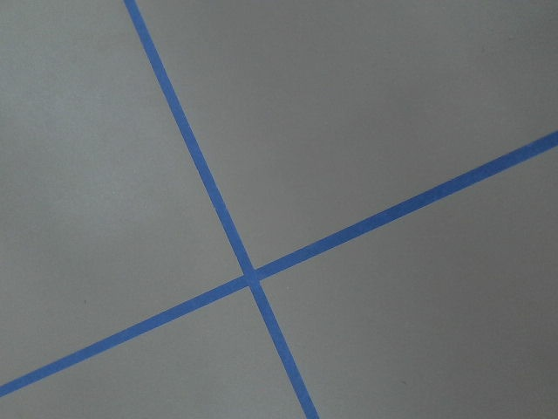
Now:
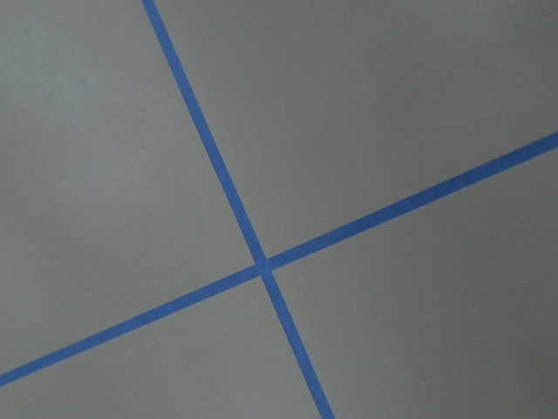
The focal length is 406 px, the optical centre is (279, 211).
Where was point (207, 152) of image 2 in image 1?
[198, 169]
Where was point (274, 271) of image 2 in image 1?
[261, 282]
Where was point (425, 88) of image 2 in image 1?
[399, 108]
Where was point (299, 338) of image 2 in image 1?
[286, 345]
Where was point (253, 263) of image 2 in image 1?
[241, 274]
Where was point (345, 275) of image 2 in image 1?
[328, 284]
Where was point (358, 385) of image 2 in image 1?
[343, 389]
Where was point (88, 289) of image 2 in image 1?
[85, 301]
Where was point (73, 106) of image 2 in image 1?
[71, 127]
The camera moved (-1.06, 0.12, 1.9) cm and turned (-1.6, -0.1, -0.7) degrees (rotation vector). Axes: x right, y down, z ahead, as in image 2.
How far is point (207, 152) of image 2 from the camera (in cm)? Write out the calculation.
Same point in image 1: (198, 169)
Lens distortion: small
Corrected for the turn = (198, 169) rotated by (1.6, 0.1, 0.7) degrees = (199, 157)
Disparity in x = 199 - 207 = -8 px, too small to triangulate
Estimated depth ≈ 32.9 cm
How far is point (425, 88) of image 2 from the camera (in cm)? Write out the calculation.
Same point in image 1: (399, 108)
Lens distortion: small
Corrected for the turn = (399, 108) rotated by (1.6, 0.1, 0.7) degrees = (402, 97)
Disparity in x = 402 - 425 = -23 px
Pixels from centre = 402 - 279 = 123 px
Depth = (focal length × move right - pixels from centre × move ahead) / disparity = (406 × (-1.06) - 123 × 1.9) / (-23) = (-430.36 - 233.7) / (-23) = -664.06 / (-23) = 28.9 cm
